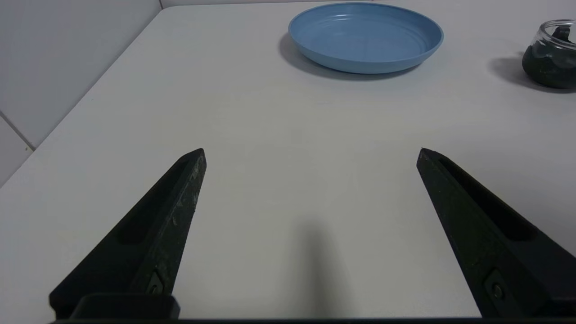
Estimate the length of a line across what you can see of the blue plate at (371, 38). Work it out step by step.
Real size ~ 19.3 cm
Edge pixels: (292, 38), (443, 38)
Size in the image = 443 - 292 = 151 px
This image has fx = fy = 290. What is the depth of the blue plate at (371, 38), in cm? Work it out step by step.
Distance from the camera = focal length * real size / size in the image = 290 * 19.3 / 151 = 37.1 cm
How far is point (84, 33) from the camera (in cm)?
33.0
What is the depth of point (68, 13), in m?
0.305
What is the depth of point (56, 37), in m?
0.290
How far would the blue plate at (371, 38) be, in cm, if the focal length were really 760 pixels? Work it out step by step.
Distance from the camera = focal length * real size / size in the image = 760 * 19.3 / 151 = 97.1 cm
